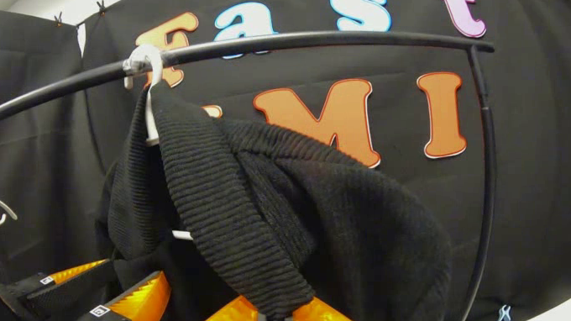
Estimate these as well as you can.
Question: How much distance separates the camera from point (446, 93)?
Answer: 77.5cm.

Question: Give me the depth of the garment at (333, 220).
Answer: 14.4cm.

Question: I'm trying to tell which is farther from the camera, the rail at (316, 42) or point (495, 127).
Answer: Point (495, 127).

Question: I want the depth gap: how far behind point (201, 157) is point (351, 108)?
Answer: 69.6cm.

